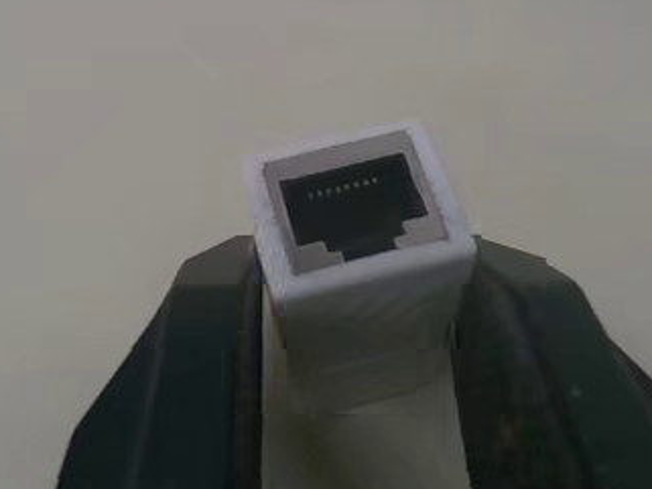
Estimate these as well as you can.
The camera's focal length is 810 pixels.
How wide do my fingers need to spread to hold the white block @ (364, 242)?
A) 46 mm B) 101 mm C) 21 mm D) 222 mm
C) 21 mm

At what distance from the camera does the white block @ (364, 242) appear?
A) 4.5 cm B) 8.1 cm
B) 8.1 cm

